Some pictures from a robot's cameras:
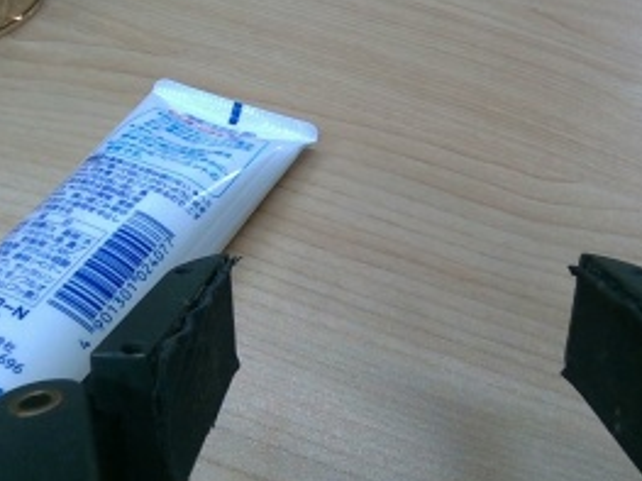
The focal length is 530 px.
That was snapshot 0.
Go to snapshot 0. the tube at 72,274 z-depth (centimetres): 11.8
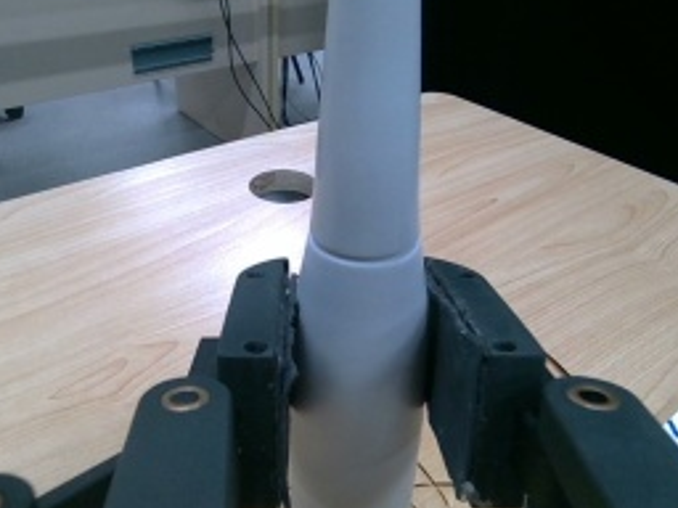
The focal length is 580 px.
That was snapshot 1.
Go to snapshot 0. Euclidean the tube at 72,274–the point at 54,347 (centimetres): 1.7
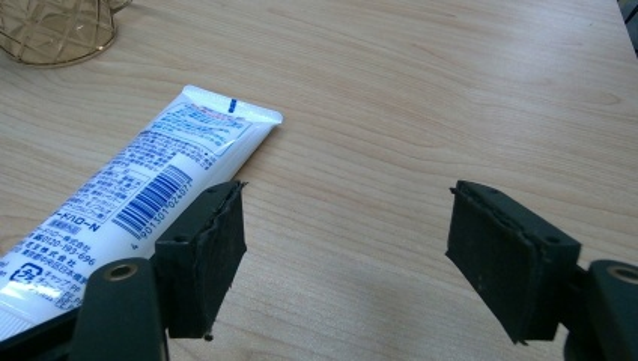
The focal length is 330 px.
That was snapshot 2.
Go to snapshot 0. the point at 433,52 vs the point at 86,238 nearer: point at 86,238
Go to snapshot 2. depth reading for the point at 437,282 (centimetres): 13.6
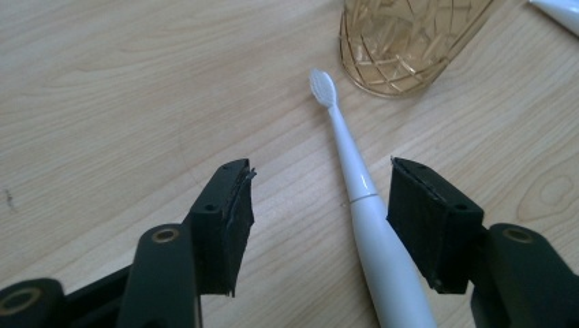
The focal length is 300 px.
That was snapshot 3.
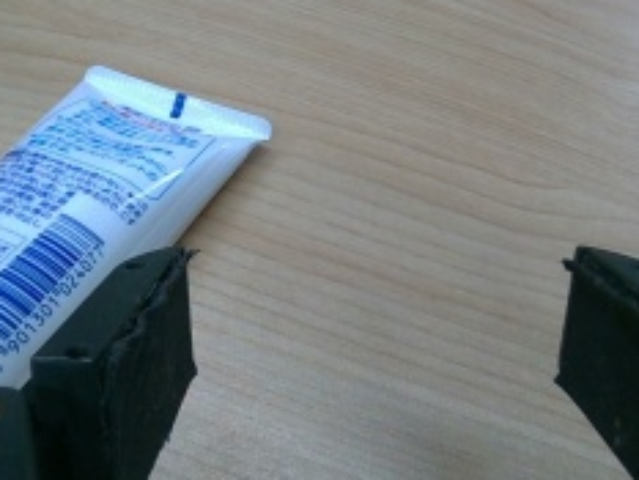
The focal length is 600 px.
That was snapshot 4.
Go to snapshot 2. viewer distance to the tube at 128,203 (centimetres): 11.5
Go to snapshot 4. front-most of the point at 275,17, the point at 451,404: point at 451,404
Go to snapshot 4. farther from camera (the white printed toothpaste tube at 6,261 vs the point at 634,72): point at 634,72
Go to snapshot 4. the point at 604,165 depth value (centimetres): 18.3
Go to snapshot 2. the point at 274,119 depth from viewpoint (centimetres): 17.5
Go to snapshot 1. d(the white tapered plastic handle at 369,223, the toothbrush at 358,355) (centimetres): 2.1
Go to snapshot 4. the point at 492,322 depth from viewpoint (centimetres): 14.9
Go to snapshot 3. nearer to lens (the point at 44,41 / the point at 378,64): point at 378,64
